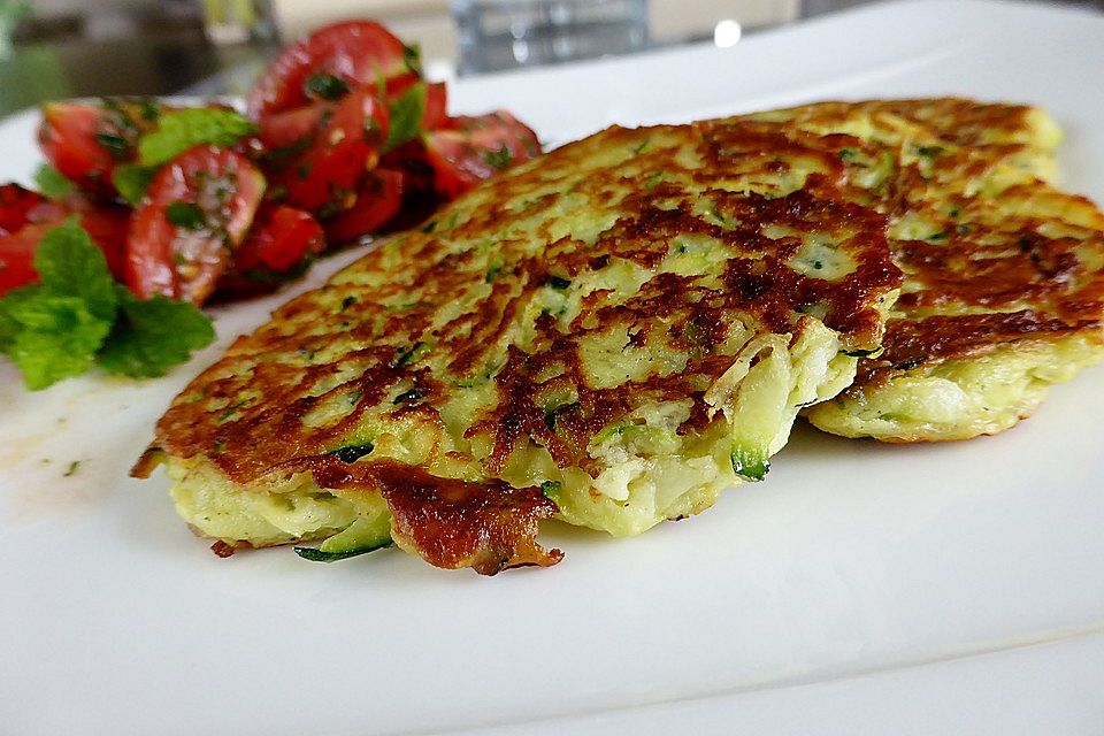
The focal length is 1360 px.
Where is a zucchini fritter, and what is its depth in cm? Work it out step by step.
Location: (543, 352)
Endpoints: (175, 490), (882, 225)
Apparent size = √((882 − 175)² + (490 − 225)²) = 755 px
True size ≈ 9.5 cm
Distance = focal length × true size / apparent size = 1360 × 9.5 / 755 = 17.1 cm
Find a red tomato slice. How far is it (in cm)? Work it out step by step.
Location: (326, 61)
Endpoints: (246, 98), (401, 41)
Apparent size = √((401 − 246)² + (98 − 41)²) = 165 px
True size ≈ 3.2 cm
Distance = focal length × true size / apparent size = 1360 × 3.2 / 165 = 26.4 cm
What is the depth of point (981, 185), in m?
0.193
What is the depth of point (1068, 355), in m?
0.166
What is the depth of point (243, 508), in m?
0.167
